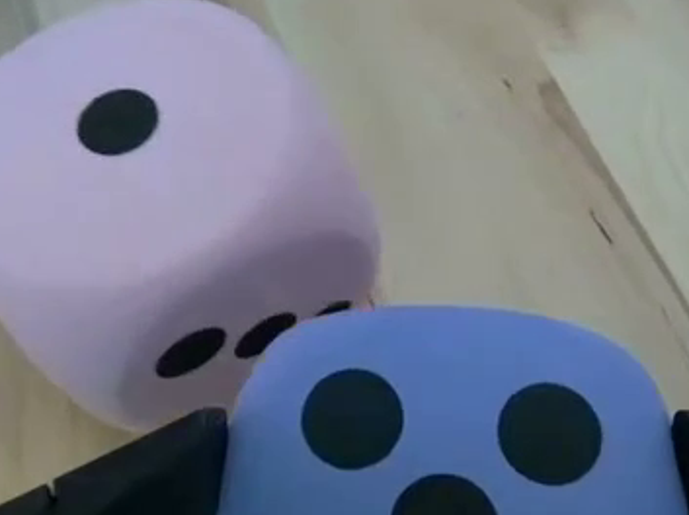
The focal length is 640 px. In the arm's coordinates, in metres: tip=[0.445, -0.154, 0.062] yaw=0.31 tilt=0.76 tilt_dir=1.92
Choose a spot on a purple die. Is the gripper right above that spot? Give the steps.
Purple die: pixel (186, 188)
Where the gripper would land: (454, 432)
Error right in the image ≈ -0.051 m
Error up in the image ≈ 0.048 m
Image right, in the arm's axes = (cos(yaw), sin(yaw)) = (cos(0.31), sin(0.31)) = (0.952, 0.305)
Image up, in the arm's axes = (-sin(yaw), cos(yaw)) = (-0.305, 0.952)
Move = error right × image right + error up × image up = -0.051 × (0.952, 0.305) + 0.048 × (-0.305, 0.952) = (-0.063, 0.030) m
New position = tip + move = (0.445, -0.154) + (-0.063, 0.030) = (0.382, -0.124) m
Length of the move = √((-0.063)² + 0.030²) = 0.070 m
Lined up (within 0.02 m)? 0.070 ≥ 0.02, so no
